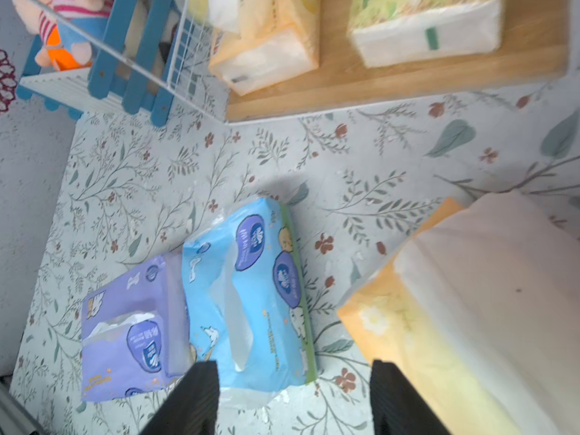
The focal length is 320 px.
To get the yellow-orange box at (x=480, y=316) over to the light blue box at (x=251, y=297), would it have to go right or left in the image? left
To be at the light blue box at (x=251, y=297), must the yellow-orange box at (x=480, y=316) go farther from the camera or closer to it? farther
